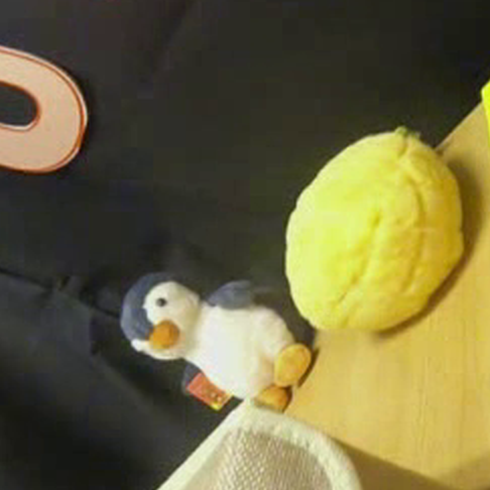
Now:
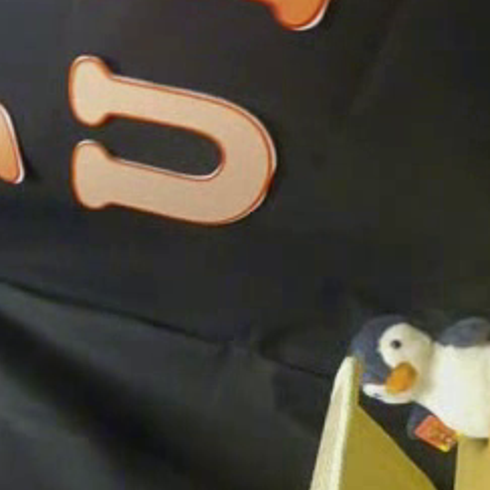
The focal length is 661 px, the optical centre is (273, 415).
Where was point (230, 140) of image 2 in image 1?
[44, 94]
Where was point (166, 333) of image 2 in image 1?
out of view
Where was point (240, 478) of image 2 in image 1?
[50, 418]
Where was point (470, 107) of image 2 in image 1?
[273, 70]
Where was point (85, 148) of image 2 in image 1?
out of view
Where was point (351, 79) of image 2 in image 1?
[159, 39]
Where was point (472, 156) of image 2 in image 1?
[275, 118]
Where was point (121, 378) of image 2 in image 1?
out of view
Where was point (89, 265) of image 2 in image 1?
out of view
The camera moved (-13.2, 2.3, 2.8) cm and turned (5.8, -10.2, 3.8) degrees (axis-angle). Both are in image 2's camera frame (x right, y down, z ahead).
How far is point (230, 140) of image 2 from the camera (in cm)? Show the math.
Match in image 1: (44, 94)
Lens distortion: too large to triangulate
Estimated depth ~ 78.8 cm
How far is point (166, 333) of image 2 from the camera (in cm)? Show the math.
Match in image 1: out of view, so can't triangulate
Estimated depth ~ 120.1 cm
